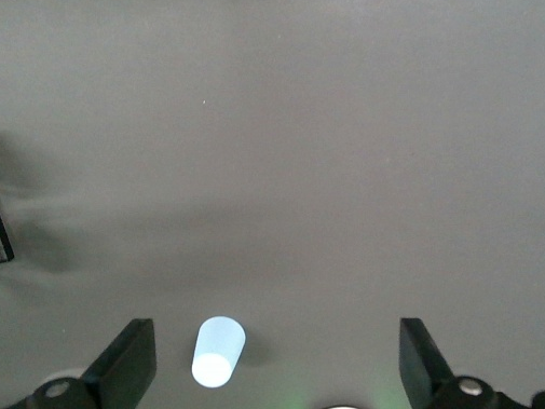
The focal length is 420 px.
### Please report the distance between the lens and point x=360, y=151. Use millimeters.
588 mm, roughly.

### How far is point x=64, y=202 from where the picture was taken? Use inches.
25 in, roughly.

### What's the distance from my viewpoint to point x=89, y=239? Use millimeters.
About 656 mm.

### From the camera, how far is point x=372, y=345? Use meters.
Point x=372, y=345 sits about 0.69 m away.

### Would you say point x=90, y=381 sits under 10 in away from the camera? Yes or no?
Yes

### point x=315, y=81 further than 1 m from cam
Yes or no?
No

